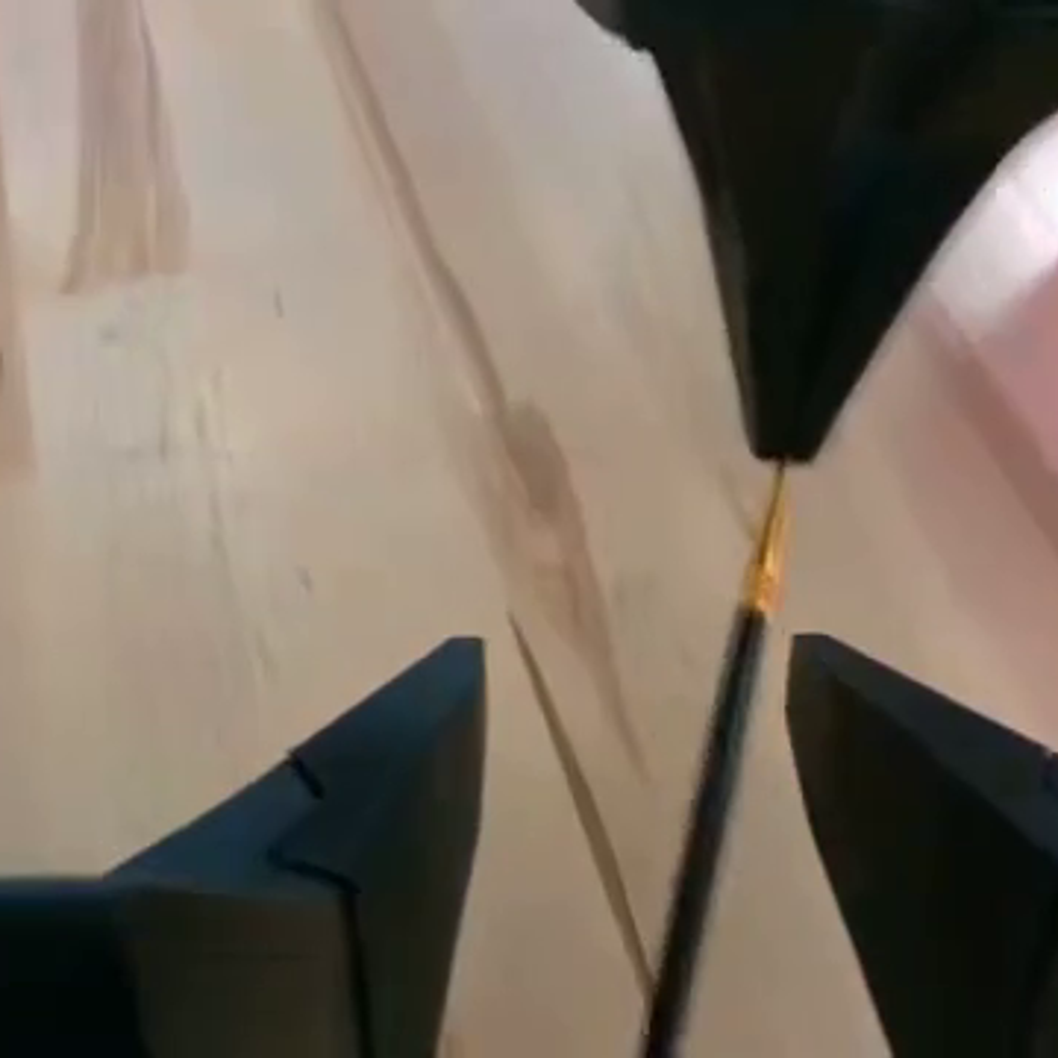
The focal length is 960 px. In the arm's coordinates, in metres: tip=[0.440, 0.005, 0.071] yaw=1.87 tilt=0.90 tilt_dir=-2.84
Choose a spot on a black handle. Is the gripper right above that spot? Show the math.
Black handle: pixel (703, 806)
Going straight down, the gripper lands at: (629, 839)
Error right in the picture ~ 0.013 m
Error up in the picture ~ 0.006 m
Picture right, in the arm's axes = (cos(yaw), sin(yaw)) = (cos(1.87), sin(1.87)) = (-0.295, 0.956)
Picture up, in the arm's axes = (-sin(yaw), cos(yaw)) = (-0.956, -0.295)
Move = error right * picture right + error up * picture up = 0.013 * (-0.295, 0.956) + 0.006 * (-0.956, -0.295) = (-0.010, 0.011) m
Target = tip + move = (0.440, 0.005) + (-0.010, 0.011) = (0.430, 0.016) m
Distance to move = sqrt((-0.010)**2 + 0.011**2) = 0.015 m
Lined up (within 0.02 m)? 0.015 < 0.02, so yes
